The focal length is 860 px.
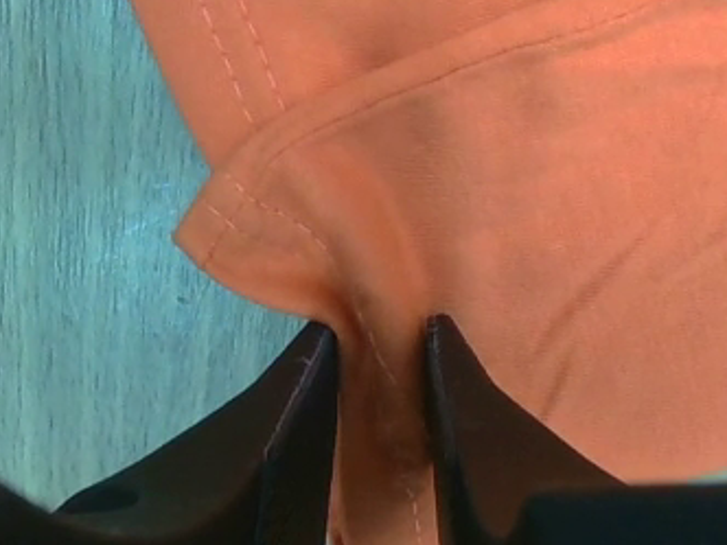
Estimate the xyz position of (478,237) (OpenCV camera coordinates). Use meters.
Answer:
(0.019, -0.006, 0.139)

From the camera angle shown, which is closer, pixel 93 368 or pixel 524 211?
pixel 524 211

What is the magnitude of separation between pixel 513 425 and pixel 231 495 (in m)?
0.033

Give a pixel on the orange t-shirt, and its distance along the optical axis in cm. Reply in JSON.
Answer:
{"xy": [693, 20], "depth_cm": 12.4}

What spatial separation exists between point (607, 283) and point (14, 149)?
0.331ft

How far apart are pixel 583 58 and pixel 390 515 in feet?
0.275

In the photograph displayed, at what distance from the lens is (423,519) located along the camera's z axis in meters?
0.153

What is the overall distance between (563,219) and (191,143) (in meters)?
0.062

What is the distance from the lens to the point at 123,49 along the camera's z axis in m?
0.136

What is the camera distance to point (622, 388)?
0.150 metres

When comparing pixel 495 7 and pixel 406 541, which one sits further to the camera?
pixel 406 541

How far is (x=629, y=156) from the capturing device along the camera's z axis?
0.133 metres

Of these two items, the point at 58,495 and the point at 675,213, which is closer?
the point at 675,213

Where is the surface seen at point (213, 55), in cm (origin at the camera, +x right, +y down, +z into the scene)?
(-2.3, -3.3, 13.1)

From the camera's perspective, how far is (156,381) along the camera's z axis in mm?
160

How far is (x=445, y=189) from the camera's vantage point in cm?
13.5

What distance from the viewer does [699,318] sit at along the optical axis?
0.144 m

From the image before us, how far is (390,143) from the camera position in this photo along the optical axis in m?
0.134
